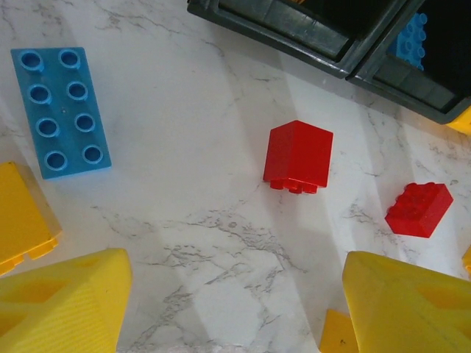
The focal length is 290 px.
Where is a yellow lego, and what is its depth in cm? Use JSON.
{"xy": [20, 214], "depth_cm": 12.1}
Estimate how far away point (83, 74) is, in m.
0.14
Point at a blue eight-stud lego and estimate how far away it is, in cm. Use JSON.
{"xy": [61, 110], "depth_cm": 13.9}
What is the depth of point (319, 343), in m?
0.22
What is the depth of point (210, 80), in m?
0.20
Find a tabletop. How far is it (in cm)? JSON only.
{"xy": [185, 191], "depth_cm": 18.3}
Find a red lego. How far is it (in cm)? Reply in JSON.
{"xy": [298, 156], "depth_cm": 18.3}
